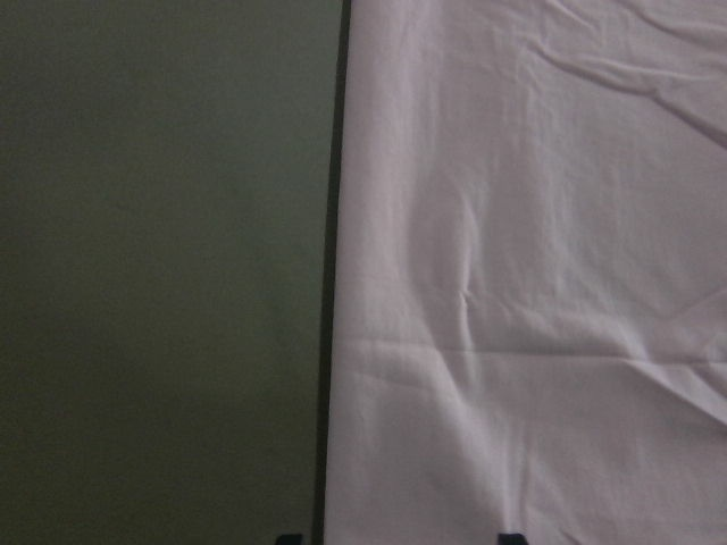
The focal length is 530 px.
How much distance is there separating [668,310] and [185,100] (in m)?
0.202

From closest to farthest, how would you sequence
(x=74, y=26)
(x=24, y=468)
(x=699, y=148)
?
(x=24, y=468)
(x=74, y=26)
(x=699, y=148)

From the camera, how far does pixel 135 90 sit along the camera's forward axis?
181 mm

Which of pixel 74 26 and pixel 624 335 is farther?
pixel 624 335

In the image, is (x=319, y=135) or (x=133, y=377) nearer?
(x=133, y=377)

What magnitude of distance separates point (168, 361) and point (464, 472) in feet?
0.356

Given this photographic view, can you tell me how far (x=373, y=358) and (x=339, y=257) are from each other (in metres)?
0.038

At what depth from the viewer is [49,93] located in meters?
0.174

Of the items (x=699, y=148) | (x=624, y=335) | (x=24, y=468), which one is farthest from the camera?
(x=699, y=148)

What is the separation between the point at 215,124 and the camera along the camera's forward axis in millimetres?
185

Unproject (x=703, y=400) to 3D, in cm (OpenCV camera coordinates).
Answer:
(13.6, 5.0, 21.1)

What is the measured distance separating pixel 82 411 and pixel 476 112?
17.4 cm

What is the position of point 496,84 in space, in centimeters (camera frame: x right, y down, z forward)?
(5.3, -7.6, 21.0)

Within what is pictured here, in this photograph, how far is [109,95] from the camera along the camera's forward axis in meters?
0.178

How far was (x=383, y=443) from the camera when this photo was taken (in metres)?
0.183

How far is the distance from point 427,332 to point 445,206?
0.158 ft

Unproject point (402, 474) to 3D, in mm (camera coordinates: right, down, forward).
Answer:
(13, 69, 183)

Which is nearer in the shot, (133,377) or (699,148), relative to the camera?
(133,377)

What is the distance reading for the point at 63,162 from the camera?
0.172 meters

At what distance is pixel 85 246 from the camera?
170mm

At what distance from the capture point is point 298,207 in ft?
0.614

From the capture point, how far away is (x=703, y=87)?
0.767 feet
